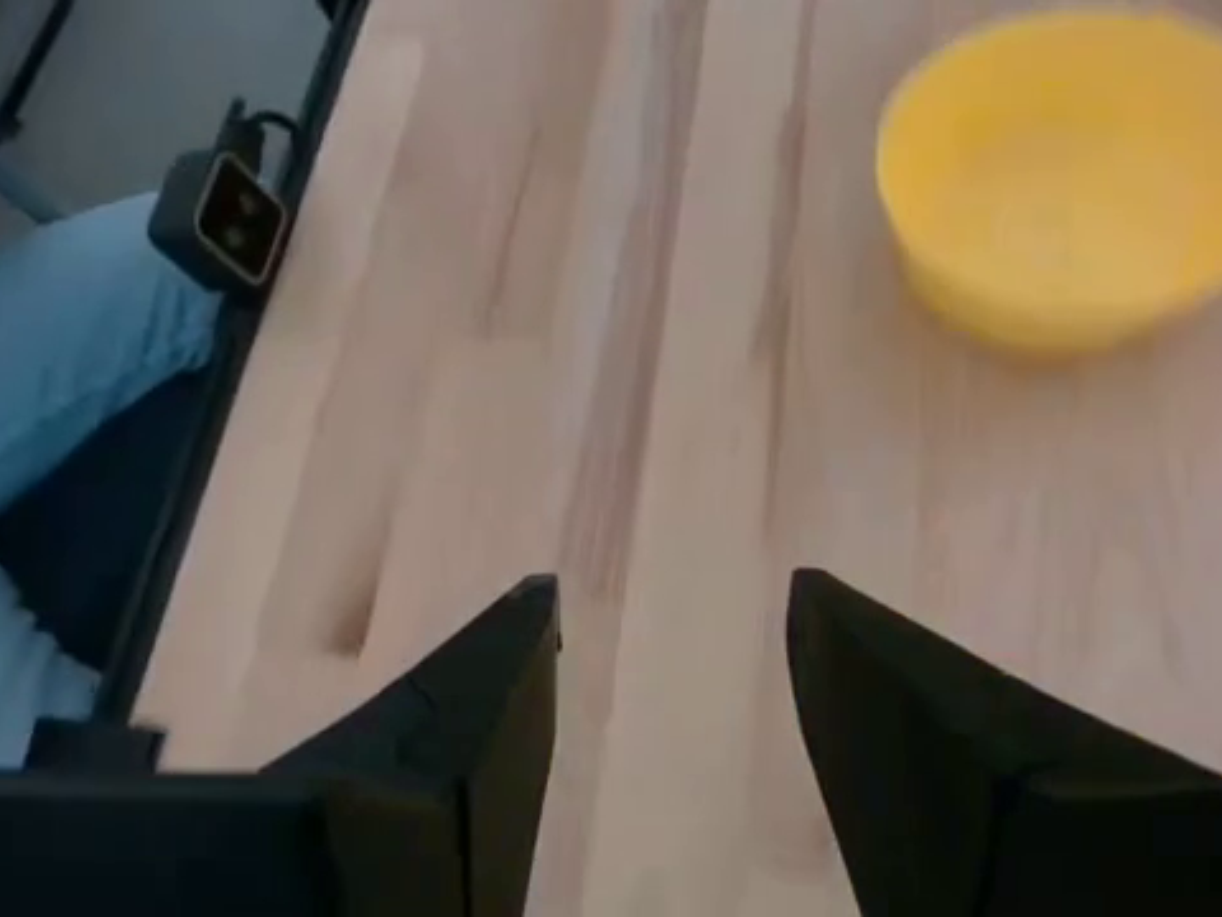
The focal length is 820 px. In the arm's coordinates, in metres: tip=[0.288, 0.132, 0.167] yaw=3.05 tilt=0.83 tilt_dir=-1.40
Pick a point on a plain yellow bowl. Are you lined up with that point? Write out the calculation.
Plain yellow bowl: pixel (1095, 138)
Where the gripper would land if lowered vertically: (767, 743)
Error right in the picture ≈ 0.134 m
Error up in the picture ≈ 0.199 m
Picture right, in the arm's axes = (cos(yaw), sin(yaw)) = (cos(3.05), sin(3.05)) = (-0.996, 0.091)
Picture up, in the arm's axes = (-sin(yaw), cos(yaw)) = (-0.091, -0.996)
Move = error right · picture right + error up · picture up = 0.134 · (-0.996, 0.091) + 0.199 · (-0.091, -0.996) = (-0.152, -0.186) m
Goal = tip + move = (0.288, 0.132) + (-0.152, -0.186) = (0.136, -0.054) m
Distance to move = √((-0.152)² + (-0.186)²) = 0.240 m
Lined up (within 0.02 m)? 0.240 ≥ 0.02, so no
